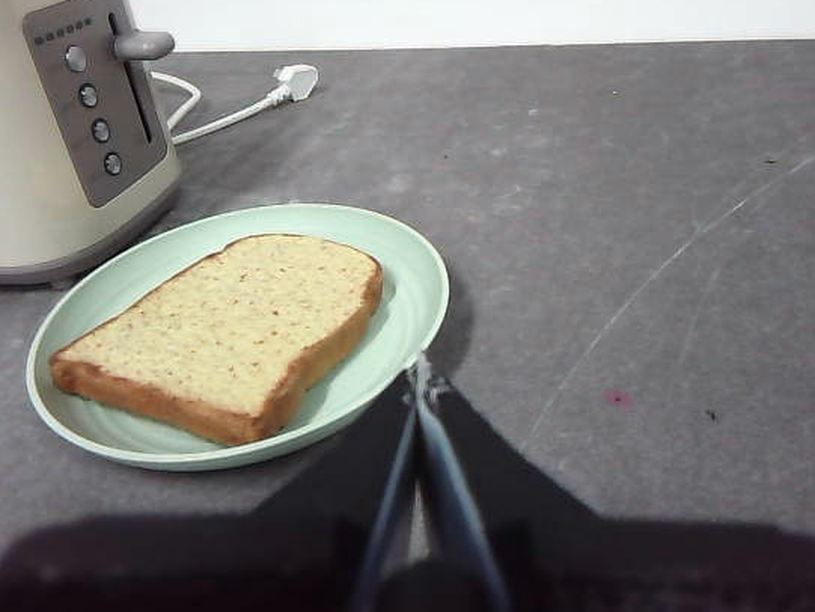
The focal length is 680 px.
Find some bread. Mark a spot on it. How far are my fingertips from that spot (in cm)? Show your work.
Where the fingertips would meet: pixel (419, 385), depth ≈ 13.4 cm
Bread: pixel (228, 333), depth ≈ 31.5 cm
Forward = object depth - fingertip depth = 31.5 - 13.4 = 18.1 cm
Right of the fingertips ≈ -8.9 cm
Down from the fingertips ≈ 1.1 cm
Total distance = √(forward² + right² + down²) = √(18.1² + (-8.9)² + 1.1²) = 20.2 cm
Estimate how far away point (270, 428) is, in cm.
26.9
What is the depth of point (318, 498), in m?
0.082
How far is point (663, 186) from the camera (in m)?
0.444
